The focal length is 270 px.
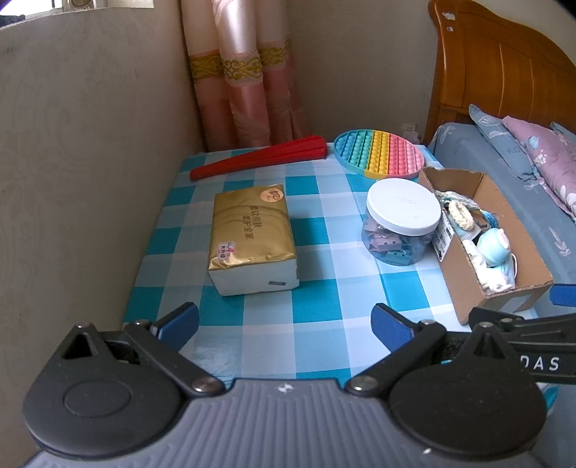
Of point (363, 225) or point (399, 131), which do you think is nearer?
point (363, 225)

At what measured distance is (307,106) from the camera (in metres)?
1.09

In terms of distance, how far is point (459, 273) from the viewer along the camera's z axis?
0.847ft

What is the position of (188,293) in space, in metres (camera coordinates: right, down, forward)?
(-0.120, 0.066, 0.312)

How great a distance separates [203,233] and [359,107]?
3.393 ft

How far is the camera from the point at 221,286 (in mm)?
288

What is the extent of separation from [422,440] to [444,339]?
0.05 meters

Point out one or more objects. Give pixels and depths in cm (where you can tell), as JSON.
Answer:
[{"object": "cardboard box", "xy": [504, 230]}, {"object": "gold tissue pack", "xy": [252, 238], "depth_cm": 28.7}]

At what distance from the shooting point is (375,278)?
0.31 meters

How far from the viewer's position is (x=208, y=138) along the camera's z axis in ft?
2.17

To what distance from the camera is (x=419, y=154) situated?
49.8cm

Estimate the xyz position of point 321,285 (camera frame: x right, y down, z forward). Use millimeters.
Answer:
(42, 53, 312)

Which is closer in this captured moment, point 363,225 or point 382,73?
point 363,225

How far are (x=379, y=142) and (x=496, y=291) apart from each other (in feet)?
1.35

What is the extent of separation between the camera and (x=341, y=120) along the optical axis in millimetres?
1138

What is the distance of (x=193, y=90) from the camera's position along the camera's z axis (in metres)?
0.58

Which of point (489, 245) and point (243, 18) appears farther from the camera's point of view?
point (243, 18)

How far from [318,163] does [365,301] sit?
0.30m
